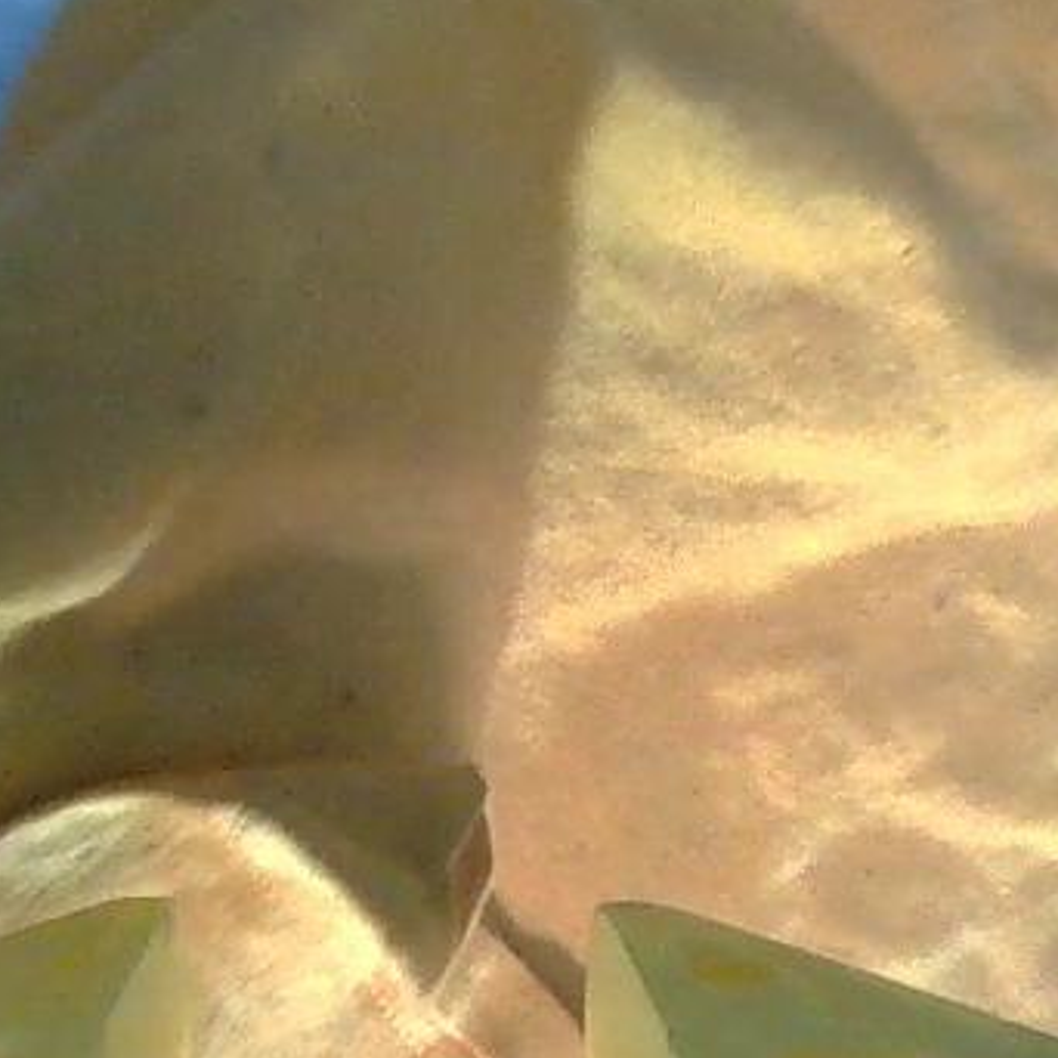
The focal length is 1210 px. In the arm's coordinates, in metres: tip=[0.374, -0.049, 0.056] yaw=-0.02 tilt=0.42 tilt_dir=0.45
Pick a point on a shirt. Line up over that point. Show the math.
Shirt: pixel (774, 555)
Going straight down, the gripper lands at: (276, 785)
Offset right in the image ≈ 0.070 m
Offset up in the image ≈ 0.011 m
Image right, in the arm's axes = (cos(yaw), sin(yaw)) = (cos(-0.02), sin(-0.02)) = (1.000, -0.020)
Image up, in the arm's axes = (-sin(yaw), cos(yaw)) = (0.020, 1.000)
Move = offset right × image right + offset up × image up = 0.070 × (1.000, -0.020) + 0.011 × (0.020, 1.000) = (0.070, 0.010) m
Goal = tip + move = (0.374, -0.049) + (0.070, 0.010) = (0.444, -0.039) m
Length of the move = √(0.070² + 0.010²) = 0.071 m
Already lined up (within 0.02 m)? 0.071 ≥ 0.02, so no
